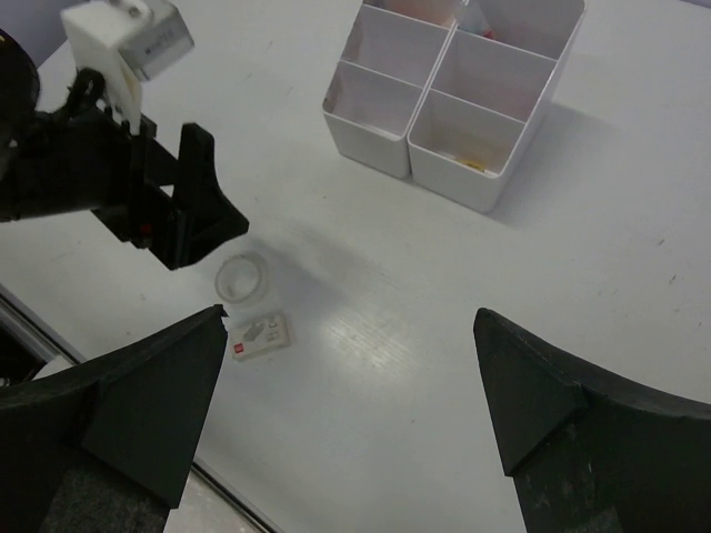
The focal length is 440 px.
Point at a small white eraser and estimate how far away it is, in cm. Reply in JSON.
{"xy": [262, 335], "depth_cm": 41.3}
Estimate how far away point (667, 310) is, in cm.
38.1
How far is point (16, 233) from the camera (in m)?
0.521
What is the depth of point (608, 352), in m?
0.376
